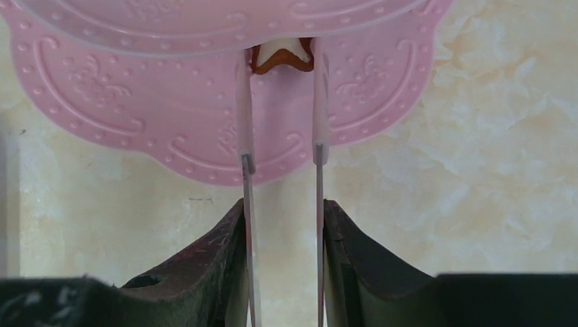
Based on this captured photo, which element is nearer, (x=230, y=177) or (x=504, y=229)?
(x=230, y=177)

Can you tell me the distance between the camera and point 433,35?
0.708 feet

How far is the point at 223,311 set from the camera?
0.082m

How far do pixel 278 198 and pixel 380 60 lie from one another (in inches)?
3.93

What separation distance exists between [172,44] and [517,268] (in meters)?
0.240

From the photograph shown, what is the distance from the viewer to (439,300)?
39 millimetres

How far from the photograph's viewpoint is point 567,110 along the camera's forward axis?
23.9cm

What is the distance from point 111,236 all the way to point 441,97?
211 millimetres

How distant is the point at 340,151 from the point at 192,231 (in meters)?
0.097

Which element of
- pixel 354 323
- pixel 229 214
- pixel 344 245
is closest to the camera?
pixel 354 323

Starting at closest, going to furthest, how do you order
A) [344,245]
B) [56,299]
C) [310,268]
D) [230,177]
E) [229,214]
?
[56,299] → [344,245] → [229,214] → [230,177] → [310,268]

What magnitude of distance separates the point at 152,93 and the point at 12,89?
7.8 cm

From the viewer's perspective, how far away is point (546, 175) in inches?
9.34

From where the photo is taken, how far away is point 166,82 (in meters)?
0.216

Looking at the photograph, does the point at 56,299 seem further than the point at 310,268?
No

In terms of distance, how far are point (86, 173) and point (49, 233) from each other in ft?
0.126

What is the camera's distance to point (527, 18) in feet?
0.780

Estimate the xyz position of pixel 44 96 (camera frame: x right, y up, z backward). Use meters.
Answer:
(-0.123, 0.034, -0.194)

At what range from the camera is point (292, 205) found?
0.225 meters

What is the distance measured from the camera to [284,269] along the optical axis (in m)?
0.225

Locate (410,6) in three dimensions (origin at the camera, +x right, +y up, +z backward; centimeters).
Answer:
(3.3, 4.3, -10.2)

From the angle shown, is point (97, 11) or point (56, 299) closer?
point (56, 299)

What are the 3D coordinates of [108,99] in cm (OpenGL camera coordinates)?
(-9.7, 3.4, -20.7)
